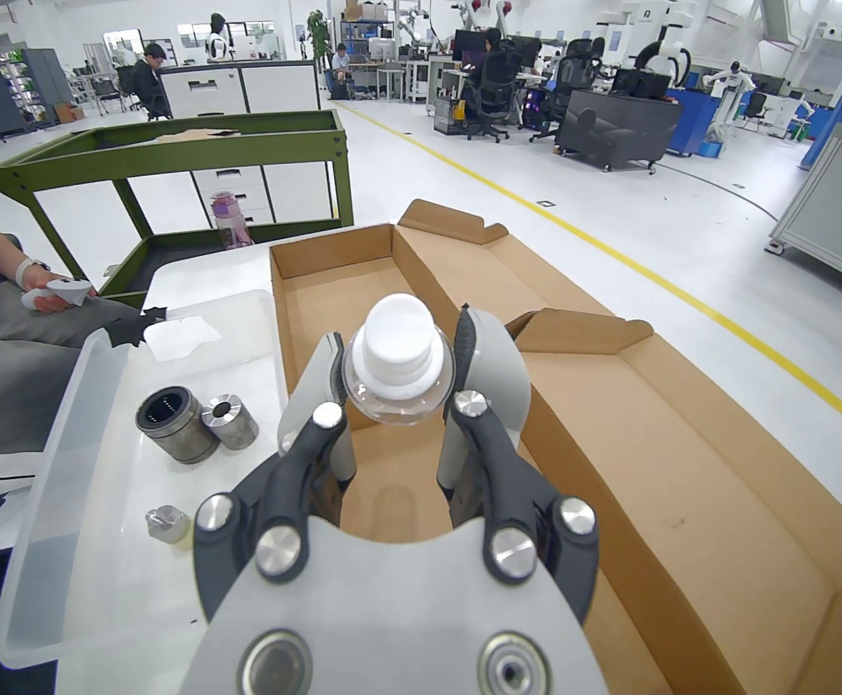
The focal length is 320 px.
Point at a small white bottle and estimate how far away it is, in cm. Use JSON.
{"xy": [398, 375], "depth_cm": 9.4}
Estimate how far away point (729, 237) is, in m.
2.104
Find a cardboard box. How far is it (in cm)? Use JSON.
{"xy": [720, 551], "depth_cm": 21.9}
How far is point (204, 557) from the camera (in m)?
0.061
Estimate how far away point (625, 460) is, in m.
0.265
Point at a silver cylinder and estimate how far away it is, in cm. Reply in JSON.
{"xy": [173, 418], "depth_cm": 28.6}
